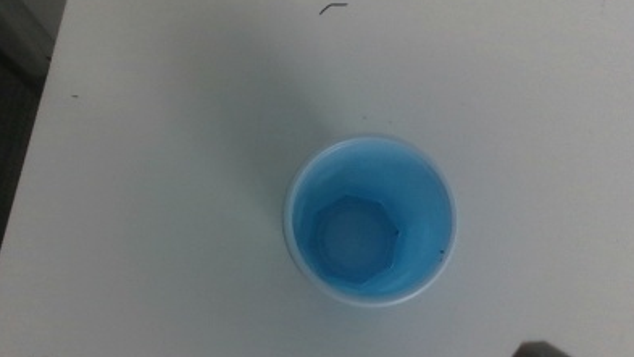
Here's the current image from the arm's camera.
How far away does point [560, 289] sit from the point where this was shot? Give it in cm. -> 38.0 cm
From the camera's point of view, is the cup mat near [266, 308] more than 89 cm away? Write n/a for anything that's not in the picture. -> n/a
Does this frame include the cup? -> yes
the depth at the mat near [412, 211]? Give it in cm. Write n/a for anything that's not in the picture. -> n/a
